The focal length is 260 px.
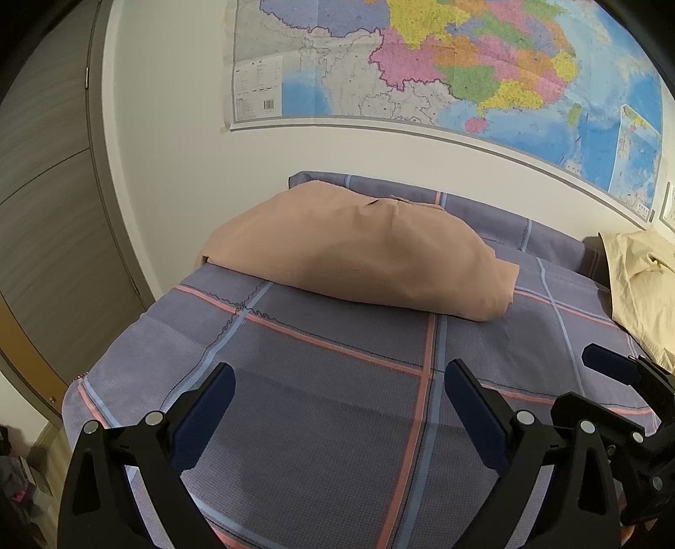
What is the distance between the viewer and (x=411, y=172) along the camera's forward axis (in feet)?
1.36

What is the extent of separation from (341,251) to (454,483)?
220 millimetres

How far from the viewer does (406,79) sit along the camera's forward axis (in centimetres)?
31.3

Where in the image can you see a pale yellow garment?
(637, 287)

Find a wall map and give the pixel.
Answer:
(443, 68)

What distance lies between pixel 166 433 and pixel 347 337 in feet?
0.55

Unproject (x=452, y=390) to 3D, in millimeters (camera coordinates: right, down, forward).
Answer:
(50, 46, 100)

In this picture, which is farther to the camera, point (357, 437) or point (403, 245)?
point (403, 245)

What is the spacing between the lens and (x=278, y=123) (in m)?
0.44

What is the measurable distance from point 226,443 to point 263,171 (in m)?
0.52

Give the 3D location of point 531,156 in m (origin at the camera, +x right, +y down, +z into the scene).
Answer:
(0.322, -0.216, 0.307)

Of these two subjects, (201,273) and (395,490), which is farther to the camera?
(201,273)

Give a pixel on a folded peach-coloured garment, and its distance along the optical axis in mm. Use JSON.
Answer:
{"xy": [359, 249], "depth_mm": 252}

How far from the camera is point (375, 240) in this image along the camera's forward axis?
259mm

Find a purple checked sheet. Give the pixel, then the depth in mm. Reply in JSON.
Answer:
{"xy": [338, 401], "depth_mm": 170}

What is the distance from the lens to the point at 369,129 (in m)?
0.40

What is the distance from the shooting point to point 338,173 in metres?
0.46

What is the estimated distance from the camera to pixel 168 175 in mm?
604

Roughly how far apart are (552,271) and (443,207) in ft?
0.73

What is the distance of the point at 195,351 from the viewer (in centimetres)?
19.1

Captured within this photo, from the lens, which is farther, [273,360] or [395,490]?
[273,360]
